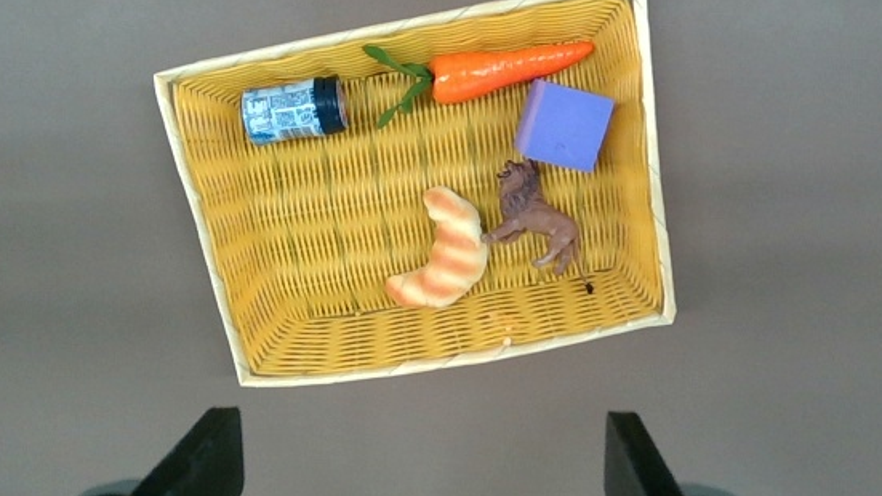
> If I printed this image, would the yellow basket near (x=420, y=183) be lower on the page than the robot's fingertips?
No.
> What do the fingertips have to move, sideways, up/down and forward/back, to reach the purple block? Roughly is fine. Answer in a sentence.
The move is 88 millimeters to the right, 81 millimeters up and 343 millimeters forward.
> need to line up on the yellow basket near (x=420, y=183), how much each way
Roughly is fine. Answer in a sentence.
Move 32 millimeters to the left and 29 millimeters up.
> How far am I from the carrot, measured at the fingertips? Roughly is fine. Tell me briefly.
390 millimeters in a straight line.
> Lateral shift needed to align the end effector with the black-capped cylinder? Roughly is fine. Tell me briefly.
Close to 130 millimeters to the left.
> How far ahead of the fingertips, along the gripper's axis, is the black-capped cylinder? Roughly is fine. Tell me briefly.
The black-capped cylinder: 350 millimeters.
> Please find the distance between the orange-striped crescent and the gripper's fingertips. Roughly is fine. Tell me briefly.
Looks like 385 millimeters.
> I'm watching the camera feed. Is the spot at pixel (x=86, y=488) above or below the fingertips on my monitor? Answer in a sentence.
In the image, the spot at pixel (x=86, y=488) is below the fingertips.
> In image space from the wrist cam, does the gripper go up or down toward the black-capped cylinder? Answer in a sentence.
It has to go up to point at the black-capped cylinder.
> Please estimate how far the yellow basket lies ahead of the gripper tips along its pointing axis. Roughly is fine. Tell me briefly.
Approx. 408 millimeters.
